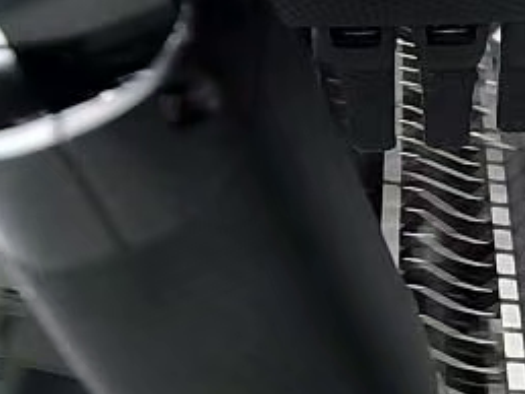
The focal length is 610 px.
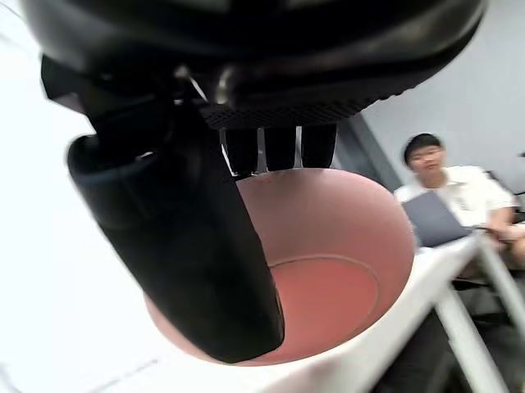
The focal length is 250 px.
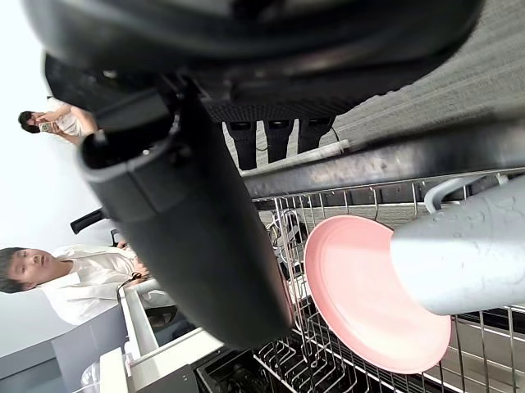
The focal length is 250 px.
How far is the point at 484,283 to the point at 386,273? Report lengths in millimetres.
160 mm

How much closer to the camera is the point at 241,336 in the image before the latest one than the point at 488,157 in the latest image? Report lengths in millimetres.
41 mm

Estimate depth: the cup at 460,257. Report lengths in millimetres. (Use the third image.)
155 mm

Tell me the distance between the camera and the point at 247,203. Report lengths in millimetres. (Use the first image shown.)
53 mm

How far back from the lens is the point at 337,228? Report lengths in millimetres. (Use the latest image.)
321 mm

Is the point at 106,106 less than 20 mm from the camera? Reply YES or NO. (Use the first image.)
NO

